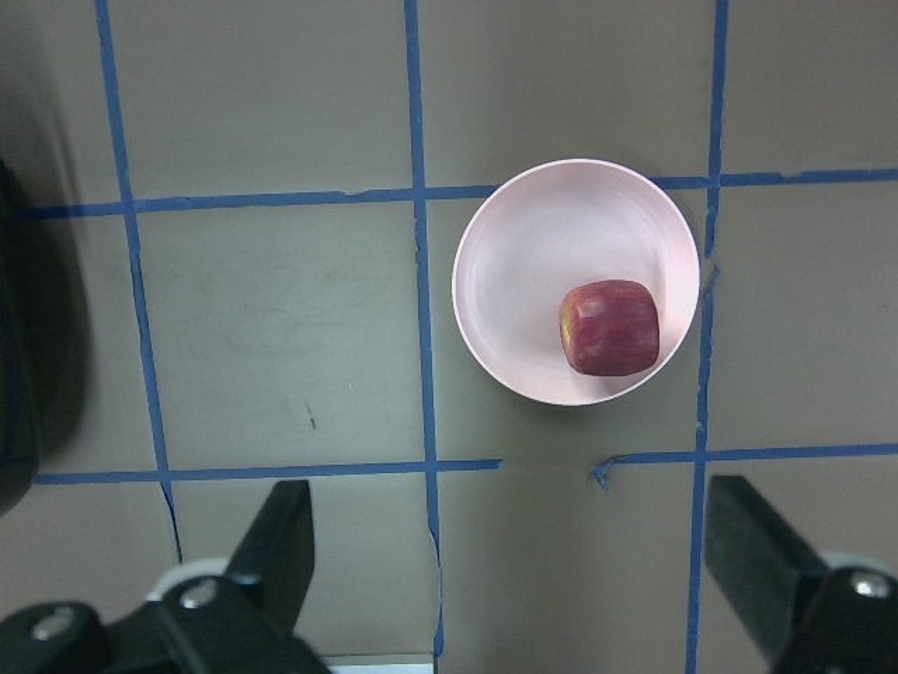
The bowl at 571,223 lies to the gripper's right.
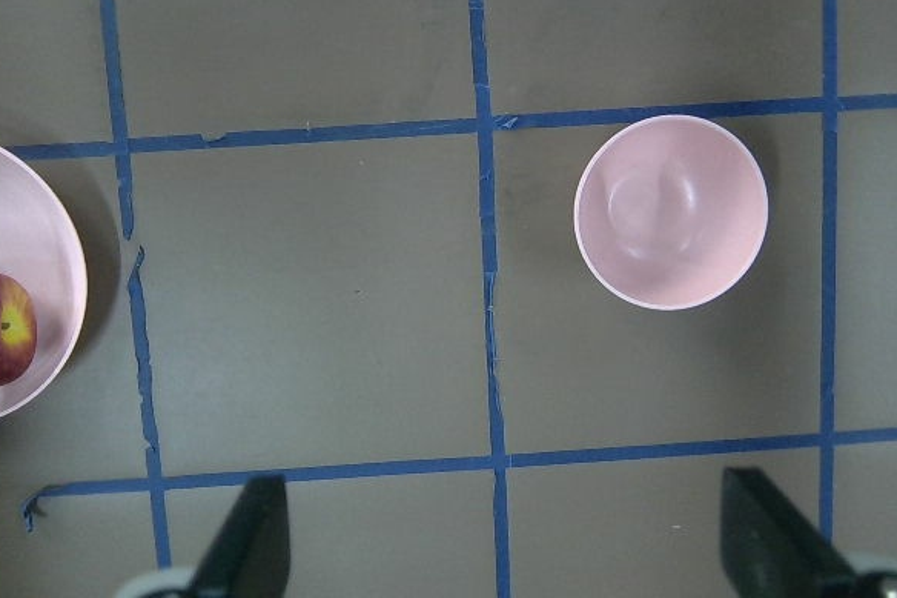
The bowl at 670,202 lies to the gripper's right.
